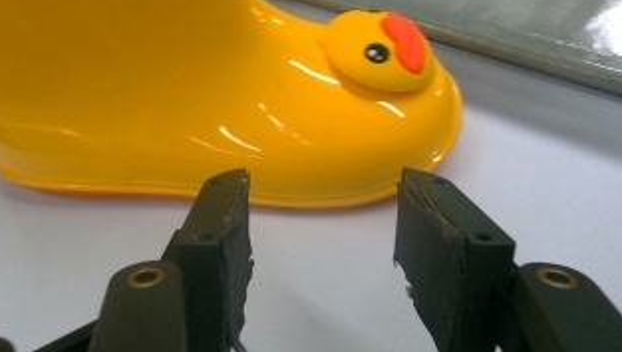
[request] Can you tell how far pixel 110,235 is from the camera? Give it in centimetres. Round it. Reply in plain English.
[reply] In camera coordinates, pixel 110,235 has a depth of 17 cm.
[request] What's the distance from my viewpoint to the orange beak near 404,42? Give it in centimetres. Round it. Reply in plain English.
[reply] Along the camera's viewing axis, the orange beak near 404,42 is 16 cm out.
[request] I need the actual distance from pixel 354,231 to the orange beak near 404,42, not the on-screen one. Give it in centimetres. Round it. Reply in plain English.
[reply] Between pixel 354,231 and the orange beak near 404,42, the distance is 7 cm.
[request] Camera-to-pixel 617,293 range? Give it in centimetres. Round it. Reply in plain English.
[reply] From where the picture was taken, pixel 617,293 is about 15 cm away.
[request] Depth to pixel 249,58, please. Give it in centimetres. Round it. Reply in plain English.
[reply] Pixel 249,58 has a depth from the camera of 16 cm.
